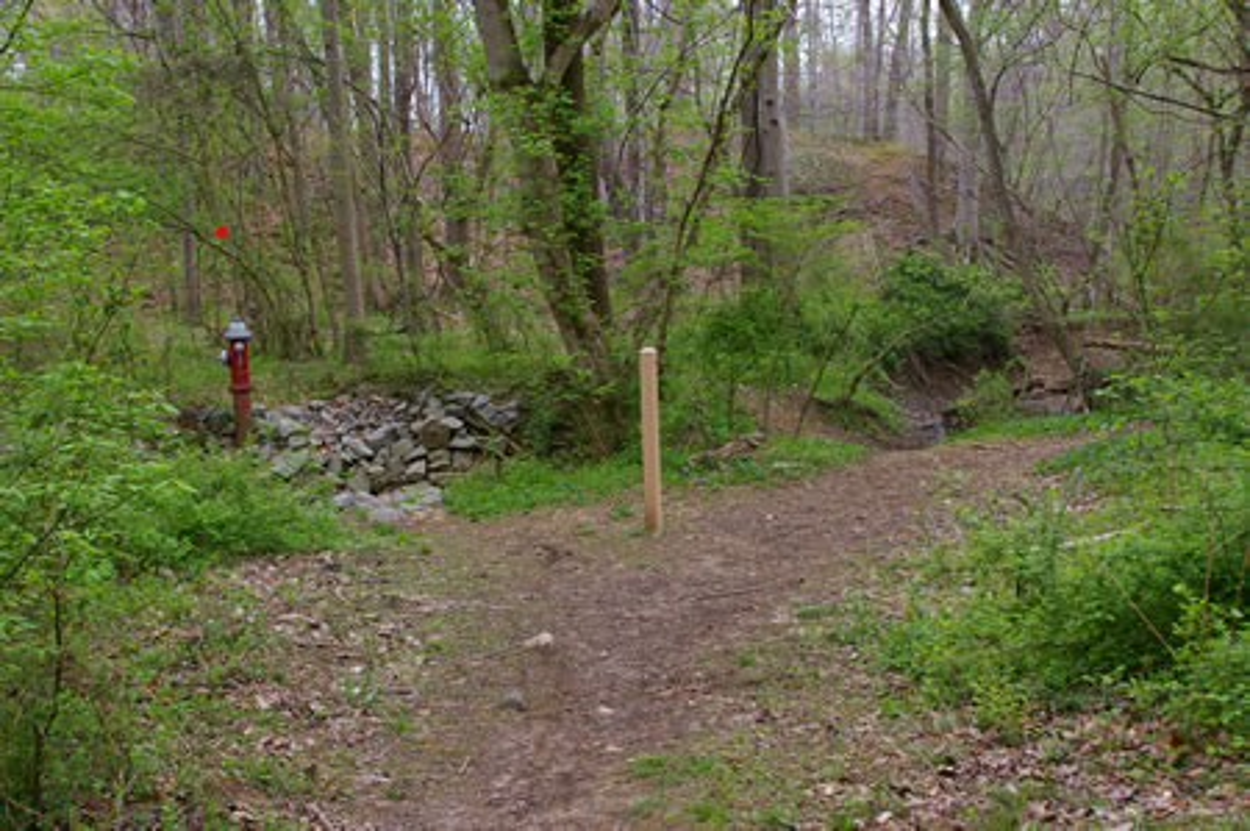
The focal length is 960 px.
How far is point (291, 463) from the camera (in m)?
9.47
